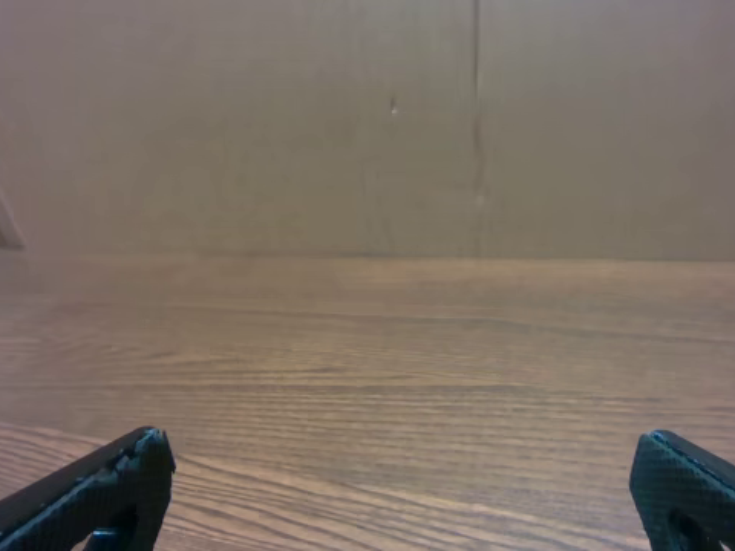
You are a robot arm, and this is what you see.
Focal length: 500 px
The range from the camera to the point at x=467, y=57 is 21.0 in.
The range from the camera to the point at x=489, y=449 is 13.3 in.
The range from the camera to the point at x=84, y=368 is 20.5 in.
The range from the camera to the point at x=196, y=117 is 26.9 in.
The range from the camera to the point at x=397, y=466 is 13.3 in.
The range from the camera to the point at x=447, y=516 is 11.6 in.
